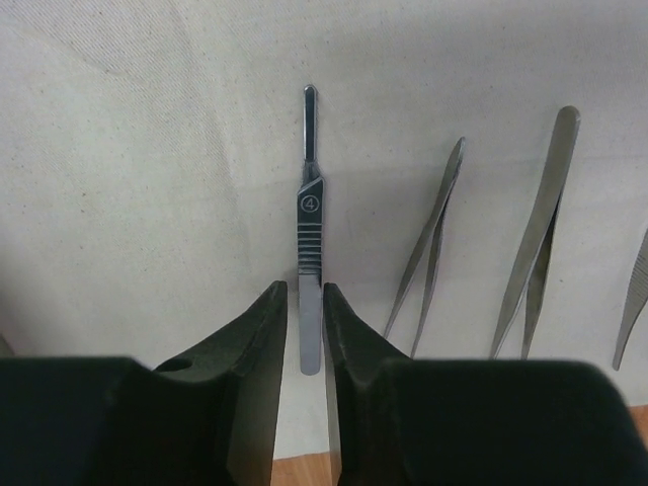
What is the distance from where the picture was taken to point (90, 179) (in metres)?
0.125

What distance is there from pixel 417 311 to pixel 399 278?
20 mm

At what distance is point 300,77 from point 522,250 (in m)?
0.106

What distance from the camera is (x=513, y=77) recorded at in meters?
0.119

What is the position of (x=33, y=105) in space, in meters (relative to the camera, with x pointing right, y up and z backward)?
(-0.083, 0.039, -0.113)

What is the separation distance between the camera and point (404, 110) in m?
0.122

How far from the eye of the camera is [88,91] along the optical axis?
4.40 inches

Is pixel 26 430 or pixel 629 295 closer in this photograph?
pixel 26 430

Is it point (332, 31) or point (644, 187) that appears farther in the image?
point (644, 187)

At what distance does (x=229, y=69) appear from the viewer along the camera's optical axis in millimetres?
112

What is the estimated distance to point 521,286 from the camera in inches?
6.33

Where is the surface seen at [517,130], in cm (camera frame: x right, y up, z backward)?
(6.4, 3.6, -12.7)

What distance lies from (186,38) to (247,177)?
43 mm

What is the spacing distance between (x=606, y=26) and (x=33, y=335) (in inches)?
8.91

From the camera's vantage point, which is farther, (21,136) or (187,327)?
(187,327)

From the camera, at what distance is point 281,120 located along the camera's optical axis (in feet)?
0.395

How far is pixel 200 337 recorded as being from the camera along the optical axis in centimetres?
16.3

